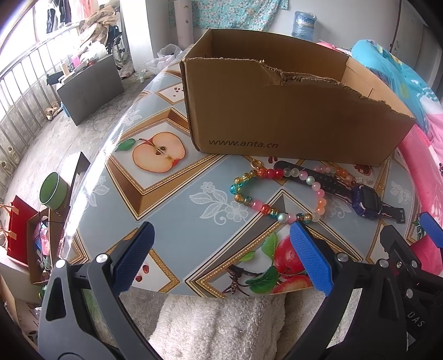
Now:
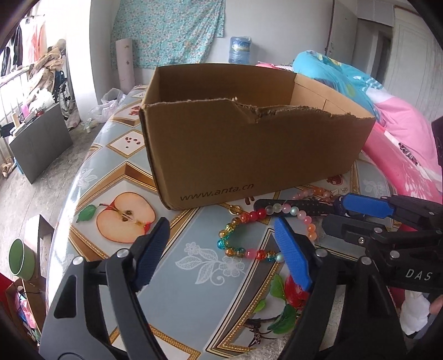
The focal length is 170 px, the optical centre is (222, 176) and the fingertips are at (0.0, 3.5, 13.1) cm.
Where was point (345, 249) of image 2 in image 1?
[348, 237]
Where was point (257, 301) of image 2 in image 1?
[246, 251]
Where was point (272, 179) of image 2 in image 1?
[297, 146]
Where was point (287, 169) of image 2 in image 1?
[314, 138]
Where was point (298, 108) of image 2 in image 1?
[325, 80]
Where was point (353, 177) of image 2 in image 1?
[383, 174]
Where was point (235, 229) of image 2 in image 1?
[250, 179]
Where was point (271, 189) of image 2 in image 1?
[295, 155]
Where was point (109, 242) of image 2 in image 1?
[140, 170]
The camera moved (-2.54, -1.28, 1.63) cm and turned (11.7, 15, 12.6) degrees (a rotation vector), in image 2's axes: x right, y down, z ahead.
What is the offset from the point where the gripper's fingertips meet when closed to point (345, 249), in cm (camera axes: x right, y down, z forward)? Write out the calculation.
In image 1: (348, 237)
Lens distortion: too large to triangulate
Estimated depth ≈ 14.6 cm
Right of the camera ≈ 14.3 cm
Down from the camera ≈ 8.5 cm
From the fingertips = (right, down, depth) - fingertips = (14.3, 8.5, 14.6) - (0.0, 3.5, 13.1) = (14.3, 5.0, 1.5) cm
Between the fingers? no
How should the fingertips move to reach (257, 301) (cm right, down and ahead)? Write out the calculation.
In image 1: (246, 251)
Lens distortion: too large to triangulate
Estimated depth ≈ 11.3 cm
Right of the camera ≈ 2.9 cm
Down from the camera ≈ 10.6 cm
From the fingertips = (right, down, depth) - fingertips = (2.9, 10.6, 11.3) - (0.0, 3.5, 13.1) = (2.9, 7.1, -1.8) cm
Between the fingers? no
